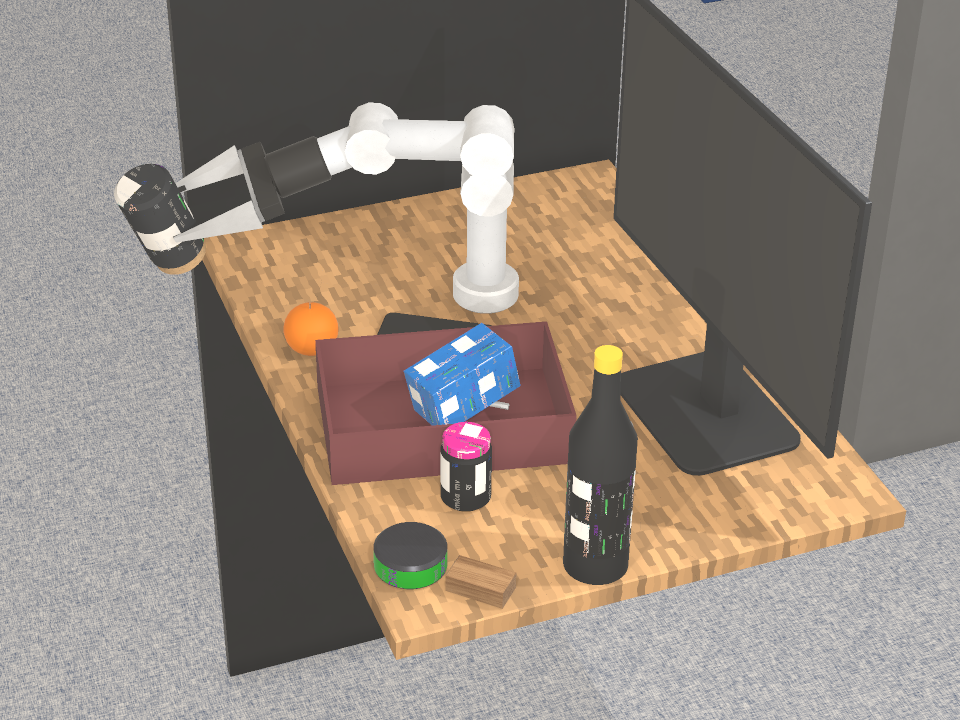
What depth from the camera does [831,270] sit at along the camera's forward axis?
2123mm

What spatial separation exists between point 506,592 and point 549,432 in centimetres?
25.5

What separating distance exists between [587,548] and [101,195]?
8.721ft

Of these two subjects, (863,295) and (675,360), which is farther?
(863,295)

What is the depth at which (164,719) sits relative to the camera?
3.275m

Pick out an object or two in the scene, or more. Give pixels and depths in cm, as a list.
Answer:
- jar [466, 466]: 230.4 cm
- monitor [734, 255]: 232.8 cm

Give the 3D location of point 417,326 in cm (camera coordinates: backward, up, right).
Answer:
(-264.6, 4.5, -8.4)

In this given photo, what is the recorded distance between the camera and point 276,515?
10.456 ft

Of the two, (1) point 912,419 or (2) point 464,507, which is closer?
(2) point 464,507

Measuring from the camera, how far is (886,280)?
356.7 centimetres

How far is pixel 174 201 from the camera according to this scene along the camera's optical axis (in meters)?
2.601

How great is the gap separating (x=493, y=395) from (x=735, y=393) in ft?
0.998

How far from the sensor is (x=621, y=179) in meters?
2.580

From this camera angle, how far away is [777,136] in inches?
85.31

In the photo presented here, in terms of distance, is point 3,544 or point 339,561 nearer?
point 339,561

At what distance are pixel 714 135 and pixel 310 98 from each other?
2.298 ft

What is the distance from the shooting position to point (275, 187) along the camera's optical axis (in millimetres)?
2631

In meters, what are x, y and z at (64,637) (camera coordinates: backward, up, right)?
(-3.428, -0.484, -0.724)
